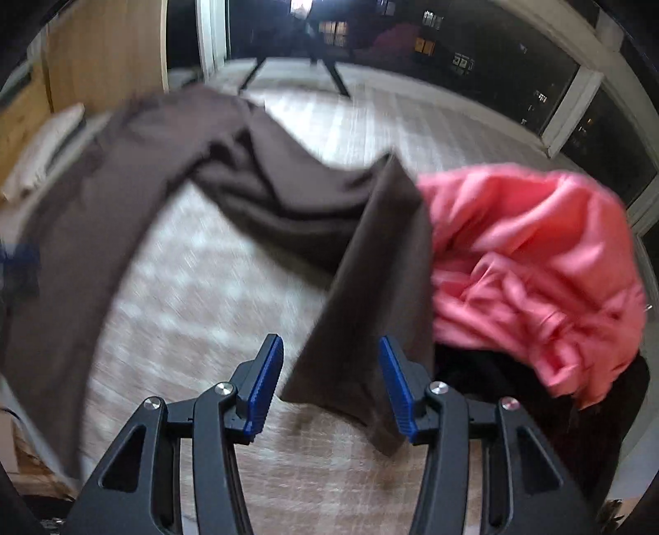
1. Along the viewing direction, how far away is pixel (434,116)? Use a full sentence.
The estimated depth of pixel (434,116) from the camera is 38.5 cm.
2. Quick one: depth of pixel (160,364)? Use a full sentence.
The distance from the camera to pixel (160,364) is 15.7 cm.
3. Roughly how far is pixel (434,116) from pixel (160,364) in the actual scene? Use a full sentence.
The estimated distance from pixel (160,364) to pixel (434,116) is 54.9 cm.
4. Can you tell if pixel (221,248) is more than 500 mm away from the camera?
no
